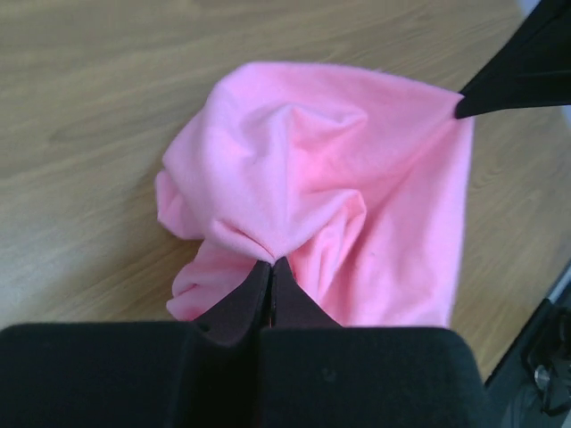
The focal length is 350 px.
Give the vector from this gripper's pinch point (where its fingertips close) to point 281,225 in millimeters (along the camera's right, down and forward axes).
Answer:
(3, -16, 12)

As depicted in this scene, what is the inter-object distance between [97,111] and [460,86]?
43.5cm

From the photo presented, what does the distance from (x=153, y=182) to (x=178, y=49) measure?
0.112 m

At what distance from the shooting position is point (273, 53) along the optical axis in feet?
1.054

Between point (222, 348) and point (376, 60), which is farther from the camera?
point (376, 60)

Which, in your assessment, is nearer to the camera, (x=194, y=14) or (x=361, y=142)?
(x=361, y=142)

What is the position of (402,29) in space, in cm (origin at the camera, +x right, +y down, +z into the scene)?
(13.9, -22.8, 41.8)

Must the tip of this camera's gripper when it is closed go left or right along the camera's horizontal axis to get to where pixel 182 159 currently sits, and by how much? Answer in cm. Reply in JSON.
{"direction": "left", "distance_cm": 5.2}

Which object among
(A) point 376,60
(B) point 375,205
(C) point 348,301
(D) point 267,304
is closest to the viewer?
(D) point 267,304

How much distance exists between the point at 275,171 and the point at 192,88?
0.472 ft

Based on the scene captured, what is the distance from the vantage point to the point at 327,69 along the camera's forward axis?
0.230 metres

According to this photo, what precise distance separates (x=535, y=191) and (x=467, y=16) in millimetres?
273

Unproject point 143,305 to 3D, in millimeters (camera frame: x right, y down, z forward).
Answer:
(-98, 59, 237)

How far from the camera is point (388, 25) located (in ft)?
1.334

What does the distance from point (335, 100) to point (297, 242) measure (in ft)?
0.396

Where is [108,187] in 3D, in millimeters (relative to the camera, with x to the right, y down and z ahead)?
(-123, -21, 237)

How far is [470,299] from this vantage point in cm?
40.2

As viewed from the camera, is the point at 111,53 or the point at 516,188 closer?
the point at 111,53

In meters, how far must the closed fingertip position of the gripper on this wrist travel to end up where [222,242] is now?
0.027

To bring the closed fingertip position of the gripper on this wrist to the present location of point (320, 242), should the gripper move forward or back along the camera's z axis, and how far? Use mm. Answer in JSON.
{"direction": "forward", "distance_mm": 45}

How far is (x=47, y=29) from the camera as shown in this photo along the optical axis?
0.234 meters

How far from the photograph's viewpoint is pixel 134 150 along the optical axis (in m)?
0.249

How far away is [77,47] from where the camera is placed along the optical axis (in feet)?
0.790

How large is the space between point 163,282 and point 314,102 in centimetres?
16.3

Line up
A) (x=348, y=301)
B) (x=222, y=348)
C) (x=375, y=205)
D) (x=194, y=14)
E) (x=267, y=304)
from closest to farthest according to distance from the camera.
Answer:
(x=222, y=348)
(x=267, y=304)
(x=348, y=301)
(x=375, y=205)
(x=194, y=14)

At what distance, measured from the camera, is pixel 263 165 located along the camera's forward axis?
0.593 feet

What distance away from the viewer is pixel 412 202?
228 mm
